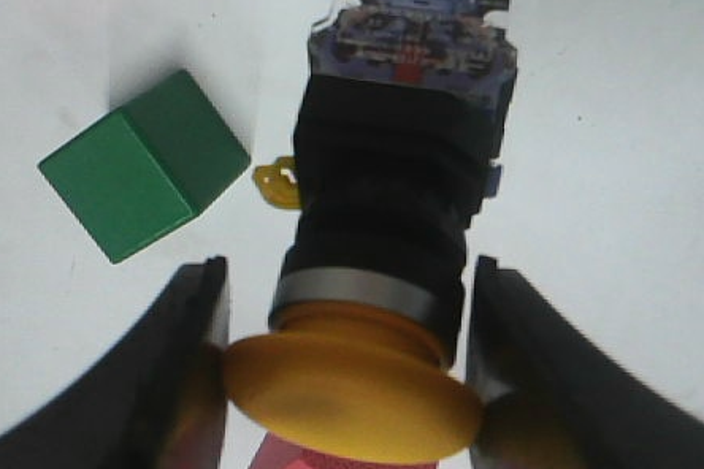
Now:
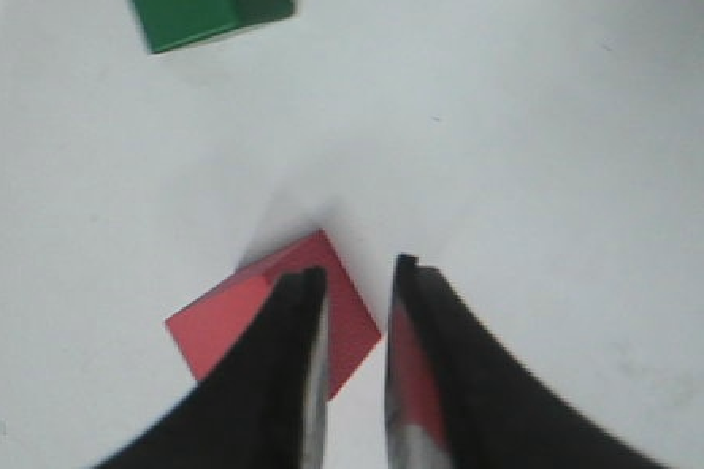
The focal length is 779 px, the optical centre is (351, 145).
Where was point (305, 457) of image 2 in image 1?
on the gripper
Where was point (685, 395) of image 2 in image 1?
out of view
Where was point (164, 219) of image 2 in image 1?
hidden
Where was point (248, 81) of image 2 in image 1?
[226, 236]
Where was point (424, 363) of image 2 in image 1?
on the gripper
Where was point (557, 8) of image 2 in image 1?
hidden
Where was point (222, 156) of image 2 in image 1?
hidden
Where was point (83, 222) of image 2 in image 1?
hidden
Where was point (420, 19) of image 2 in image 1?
hidden
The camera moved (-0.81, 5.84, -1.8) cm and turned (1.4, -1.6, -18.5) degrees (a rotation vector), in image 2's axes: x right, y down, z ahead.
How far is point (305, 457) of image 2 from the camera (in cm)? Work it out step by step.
Same point in image 1: it moves with the camera, so can't triangulate
Depth by eye ≈ 9.8 cm
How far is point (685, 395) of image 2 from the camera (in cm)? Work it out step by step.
Same point in image 1: out of view, so can't triangulate
Depth by eye ≈ 29.8 cm
